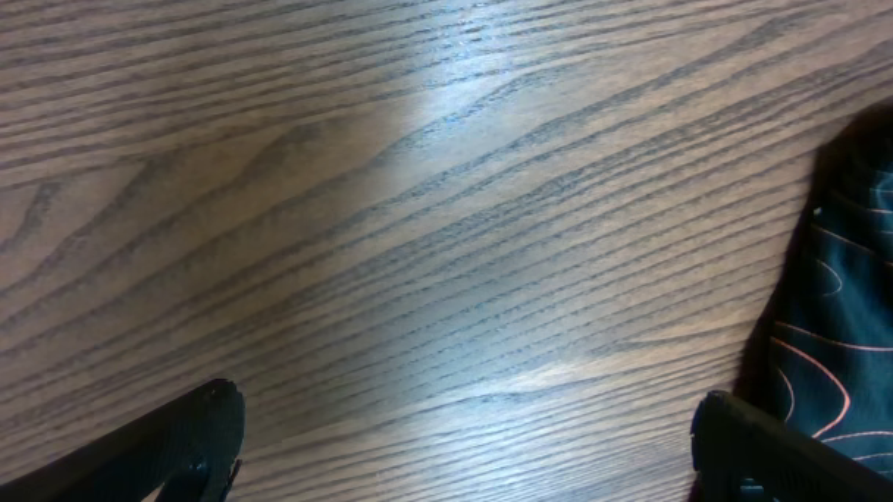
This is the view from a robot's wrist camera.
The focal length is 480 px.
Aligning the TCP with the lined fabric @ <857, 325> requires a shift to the right.
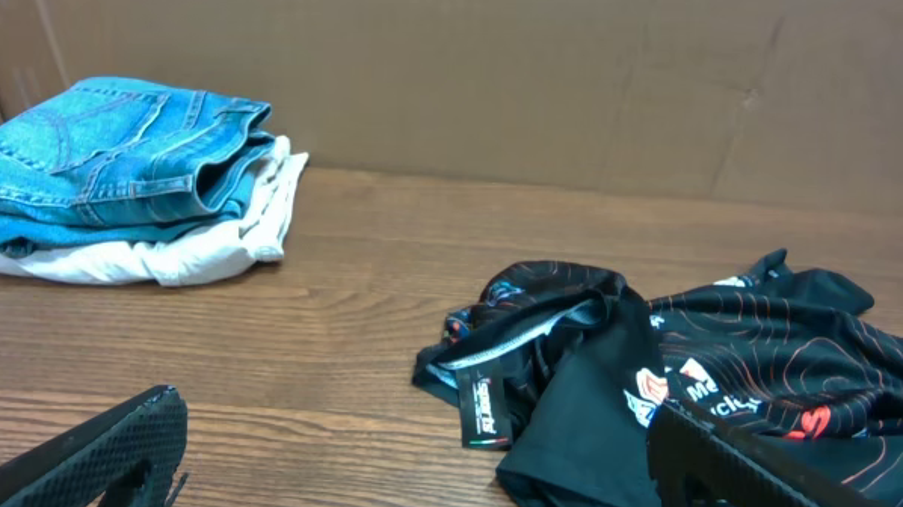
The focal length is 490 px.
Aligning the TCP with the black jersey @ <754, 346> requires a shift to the right.
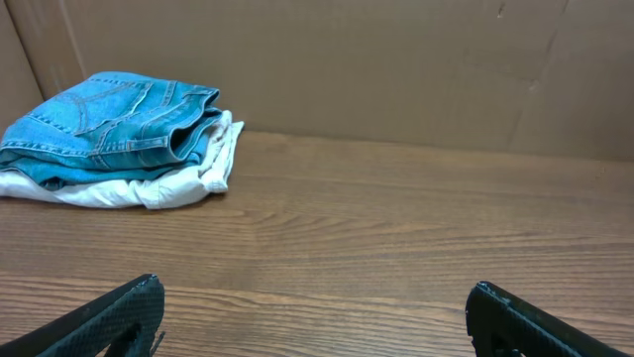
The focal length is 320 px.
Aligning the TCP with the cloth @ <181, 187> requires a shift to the left.
